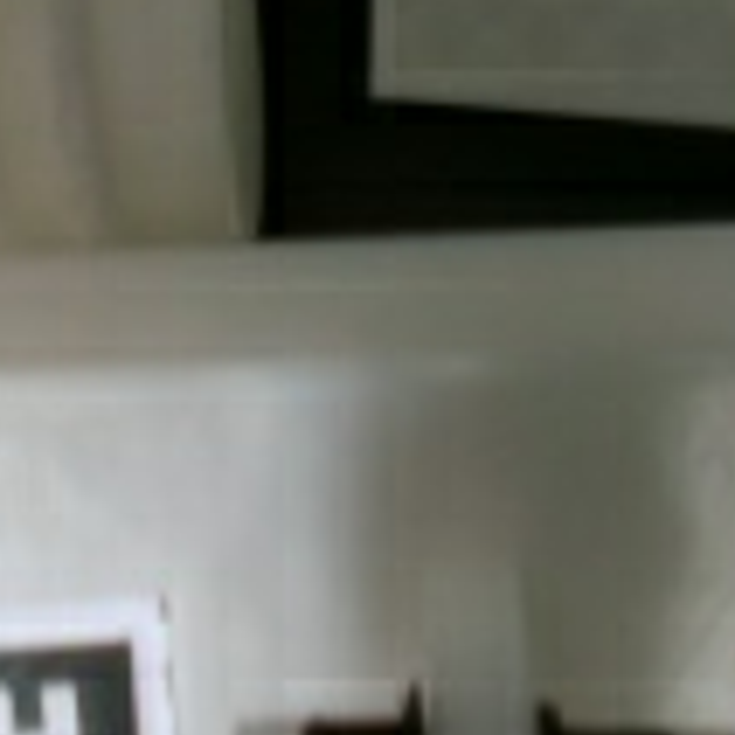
quick check: the spot at pixel (x=301, y=454) or the spot at pixel (x=634, y=100) closer to cam? spot at pixel (x=301, y=454)
quick check: the spot at pixel (x=717, y=627) or the spot at pixel (x=613, y=204) closer to cam? spot at pixel (x=717, y=627)
Estimate the camera's range to the spot at pixel (x=218, y=100). I need it in cm. Roughly is fine. Number only. 10
What depth does the camera see the spot at pixel (x=31, y=488) at (cm)? Roughly is fine. Number only. 8
Distance from camera to the spot at pixel (x=523, y=565): does it exceed 3 centimeters? yes
Length of the straight line joining the spot at pixel (x=523, y=565) and the spot at pixel (x=613, y=204) (cm)? Roughly is fine. Number only. 6
Compute the norm of the vector from the spot at pixel (x=31, y=488) to the spot at pixel (x=634, y=100). I need it in cm. Roughly is fine. Number only. 7
